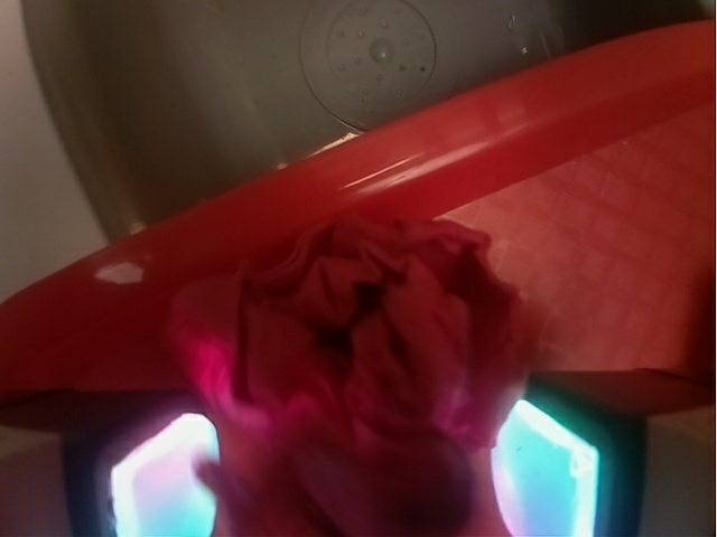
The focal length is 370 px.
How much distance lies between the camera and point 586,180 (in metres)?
0.077

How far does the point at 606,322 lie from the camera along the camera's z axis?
0.260ft

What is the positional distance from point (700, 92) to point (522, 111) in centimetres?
5.1

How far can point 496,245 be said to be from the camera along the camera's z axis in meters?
0.076

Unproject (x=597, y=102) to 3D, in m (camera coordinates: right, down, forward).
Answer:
(0.045, -0.030, 0.061)

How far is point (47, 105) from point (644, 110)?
12.5 cm

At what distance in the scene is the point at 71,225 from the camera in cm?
7.6

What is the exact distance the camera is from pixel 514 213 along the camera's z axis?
76mm

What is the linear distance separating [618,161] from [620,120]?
0.038 feet

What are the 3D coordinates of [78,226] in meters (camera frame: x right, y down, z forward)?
(-0.056, -0.010, 0.076)

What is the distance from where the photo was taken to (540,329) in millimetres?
78

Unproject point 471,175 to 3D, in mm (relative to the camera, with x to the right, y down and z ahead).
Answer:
(24, -18, 66)

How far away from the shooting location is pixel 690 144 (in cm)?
7.7

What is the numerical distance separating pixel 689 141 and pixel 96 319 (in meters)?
0.130

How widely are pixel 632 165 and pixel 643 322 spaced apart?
0.036 meters

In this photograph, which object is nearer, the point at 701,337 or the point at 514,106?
the point at 514,106

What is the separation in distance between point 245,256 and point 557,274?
64 mm

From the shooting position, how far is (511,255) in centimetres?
7.7

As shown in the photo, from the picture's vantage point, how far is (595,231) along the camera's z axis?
0.254ft

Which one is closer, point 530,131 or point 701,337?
point 530,131
